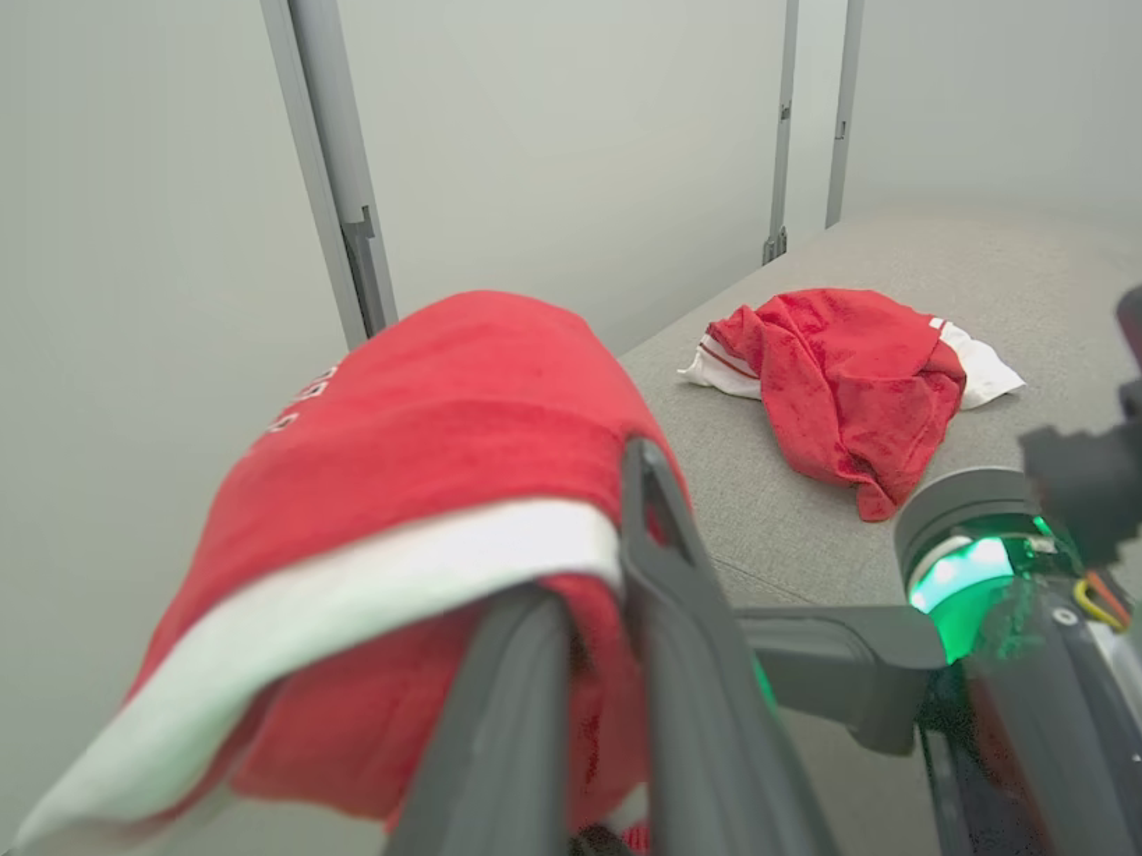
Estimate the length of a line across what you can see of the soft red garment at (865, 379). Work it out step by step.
Physical size ≈ 13.4 cm
Opposite edges: (775, 436), (939, 334)
Apparent size = √((939 - 775)² + (436 - 334)²) = 193 px
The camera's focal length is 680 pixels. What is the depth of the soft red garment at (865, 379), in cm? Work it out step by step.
Depth = focal length · physical size / apparent size = 680 · 13.4 / 193 = 47.2 cm
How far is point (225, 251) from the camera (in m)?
0.609
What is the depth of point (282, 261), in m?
0.659
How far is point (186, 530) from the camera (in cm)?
64.3
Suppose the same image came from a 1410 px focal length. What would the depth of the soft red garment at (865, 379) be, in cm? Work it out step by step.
Depth = focal length · physical size / apparent size = 1410 · 13.4 / 193 = 97.9 cm
